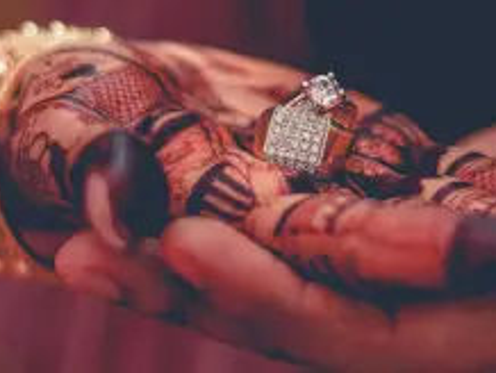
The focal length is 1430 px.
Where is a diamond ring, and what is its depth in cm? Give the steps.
Location: (308, 128)
Opposite edges: (267, 160), (346, 98)
Size in the image = √((346 - 267)² + (160 - 98)²) = 100 px
Physical size ≈ 2.4 cm
Distance from the camera = focal length · physical size / size in the image = 1430 · 2.4 / 100 = 34.3 cm
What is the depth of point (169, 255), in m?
0.310
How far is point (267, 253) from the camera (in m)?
0.312
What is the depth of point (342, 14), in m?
0.468
